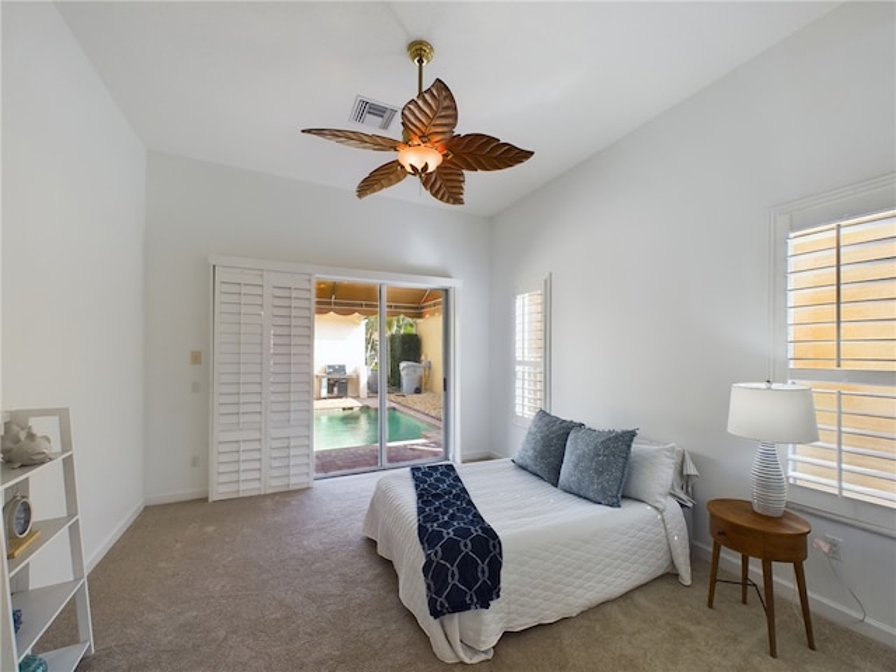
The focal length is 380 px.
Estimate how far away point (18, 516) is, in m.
1.431
